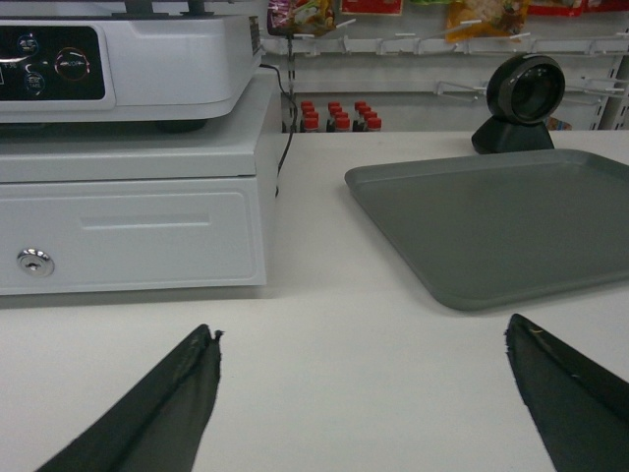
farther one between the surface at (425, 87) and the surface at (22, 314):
the surface at (425, 87)
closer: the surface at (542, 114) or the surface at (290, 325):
the surface at (290, 325)
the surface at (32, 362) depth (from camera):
9 in
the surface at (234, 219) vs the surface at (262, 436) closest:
the surface at (262, 436)
